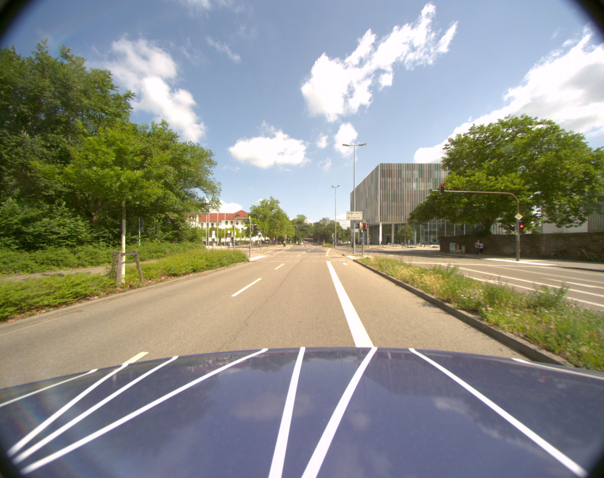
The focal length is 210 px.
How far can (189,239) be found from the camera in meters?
22.9

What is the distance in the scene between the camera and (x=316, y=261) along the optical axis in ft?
54.5

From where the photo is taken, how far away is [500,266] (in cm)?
1428

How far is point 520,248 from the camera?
2131cm

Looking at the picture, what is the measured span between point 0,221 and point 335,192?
46985 mm

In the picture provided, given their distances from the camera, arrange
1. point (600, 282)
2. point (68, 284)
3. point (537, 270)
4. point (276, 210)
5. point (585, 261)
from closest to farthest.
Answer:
point (68, 284), point (600, 282), point (537, 270), point (585, 261), point (276, 210)

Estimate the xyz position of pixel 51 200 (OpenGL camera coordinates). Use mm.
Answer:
(-14288, 2303, -12031)

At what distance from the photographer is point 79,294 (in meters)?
5.20

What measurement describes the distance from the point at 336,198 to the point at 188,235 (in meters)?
35.5

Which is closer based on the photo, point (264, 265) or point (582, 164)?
point (264, 265)

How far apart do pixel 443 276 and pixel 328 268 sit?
588cm

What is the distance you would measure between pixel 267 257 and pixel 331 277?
13.5 meters

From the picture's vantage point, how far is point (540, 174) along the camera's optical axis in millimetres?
20909

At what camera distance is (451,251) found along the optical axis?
100 feet

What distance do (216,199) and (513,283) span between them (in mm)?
34187

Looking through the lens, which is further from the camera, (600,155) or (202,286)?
(600,155)

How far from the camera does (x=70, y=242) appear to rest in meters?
11.1

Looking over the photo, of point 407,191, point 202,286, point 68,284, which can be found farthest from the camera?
point 407,191

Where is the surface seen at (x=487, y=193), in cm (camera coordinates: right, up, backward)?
(1590, 413, -1833)

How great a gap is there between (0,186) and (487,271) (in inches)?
996

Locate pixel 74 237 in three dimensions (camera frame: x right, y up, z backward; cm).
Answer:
(-1267, 19, -1177)

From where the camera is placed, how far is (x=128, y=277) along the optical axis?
728cm

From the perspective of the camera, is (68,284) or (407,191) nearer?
(68,284)
